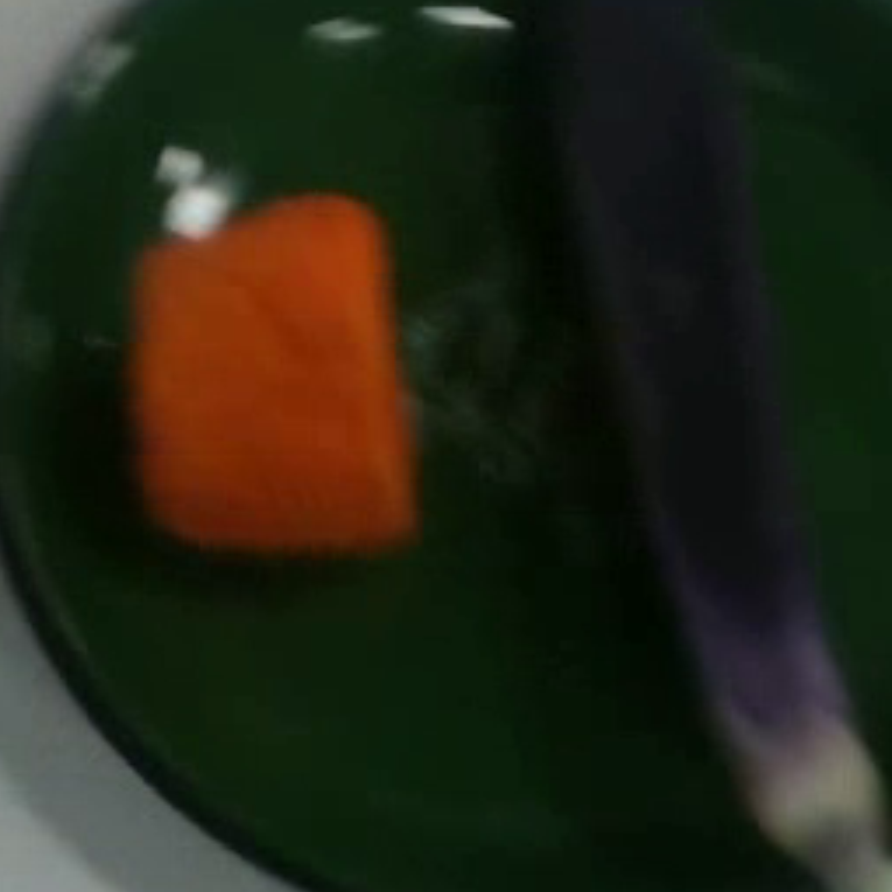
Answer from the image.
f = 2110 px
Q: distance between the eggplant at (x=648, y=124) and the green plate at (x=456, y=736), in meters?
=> 0.118 meters.
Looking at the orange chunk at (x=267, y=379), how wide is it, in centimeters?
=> 4.8 centimeters.
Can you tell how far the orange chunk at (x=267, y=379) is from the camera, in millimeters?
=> 370 millimeters.
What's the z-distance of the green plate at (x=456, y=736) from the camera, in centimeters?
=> 38.8 centimeters.
